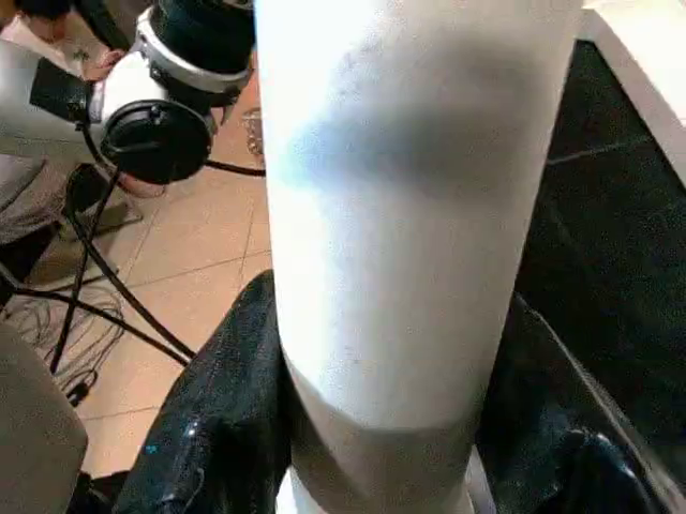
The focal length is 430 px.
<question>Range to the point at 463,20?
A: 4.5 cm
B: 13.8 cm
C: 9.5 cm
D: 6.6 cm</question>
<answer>A</answer>
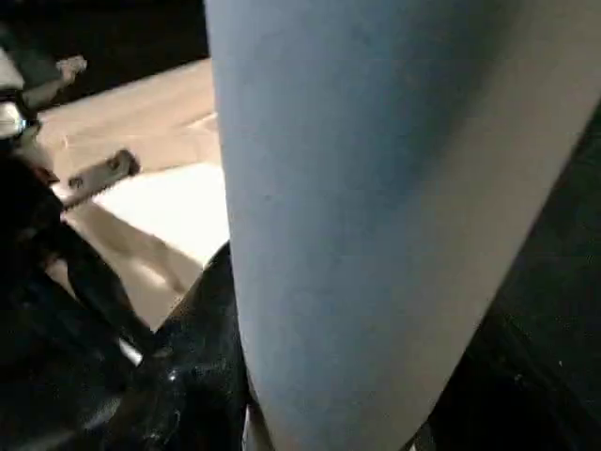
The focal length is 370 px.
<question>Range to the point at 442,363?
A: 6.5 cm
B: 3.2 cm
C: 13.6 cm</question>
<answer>A</answer>
